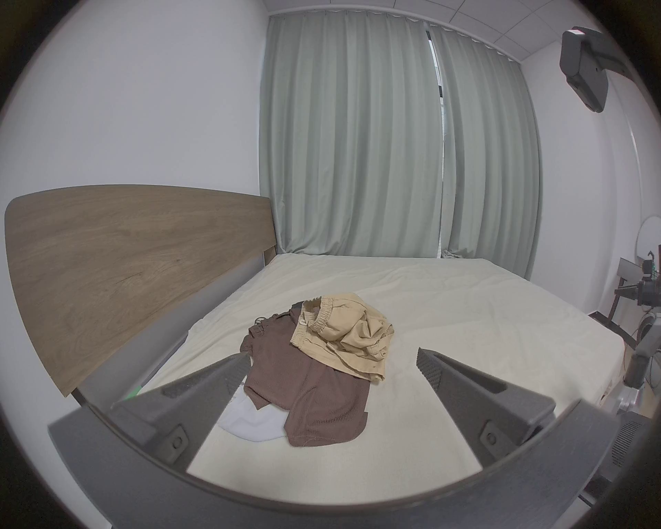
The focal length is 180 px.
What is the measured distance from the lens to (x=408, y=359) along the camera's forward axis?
434 millimetres

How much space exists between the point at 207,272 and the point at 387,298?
0.774 m

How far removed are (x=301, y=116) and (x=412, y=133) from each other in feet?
2.940

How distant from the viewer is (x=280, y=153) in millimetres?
1241

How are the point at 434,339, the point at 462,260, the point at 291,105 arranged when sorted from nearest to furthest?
the point at 434,339
the point at 291,105
the point at 462,260

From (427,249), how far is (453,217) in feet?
1.266

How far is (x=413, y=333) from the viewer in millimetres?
534

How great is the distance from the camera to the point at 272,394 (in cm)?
28.2

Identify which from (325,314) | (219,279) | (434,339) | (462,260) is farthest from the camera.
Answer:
(462,260)

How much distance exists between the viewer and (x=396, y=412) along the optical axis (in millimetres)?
291

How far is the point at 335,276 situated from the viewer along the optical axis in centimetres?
102.1

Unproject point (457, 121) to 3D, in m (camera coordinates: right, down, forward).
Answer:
(1.085, -1.228, 1.057)

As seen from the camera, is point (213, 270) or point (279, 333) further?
point (213, 270)

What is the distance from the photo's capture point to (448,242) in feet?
4.705

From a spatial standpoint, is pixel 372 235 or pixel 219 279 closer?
pixel 219 279

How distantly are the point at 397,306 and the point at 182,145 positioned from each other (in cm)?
112.1

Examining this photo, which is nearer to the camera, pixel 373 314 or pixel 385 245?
pixel 373 314

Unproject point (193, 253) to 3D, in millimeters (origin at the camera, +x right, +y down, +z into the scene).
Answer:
(-510, -42, 567)

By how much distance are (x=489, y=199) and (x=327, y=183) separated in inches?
59.40

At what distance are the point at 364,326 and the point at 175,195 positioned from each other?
74.4cm

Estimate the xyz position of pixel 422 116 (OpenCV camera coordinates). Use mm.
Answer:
(765, -1230, 1104)

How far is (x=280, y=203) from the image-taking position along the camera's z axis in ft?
4.500

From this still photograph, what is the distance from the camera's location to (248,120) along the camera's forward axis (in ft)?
3.306
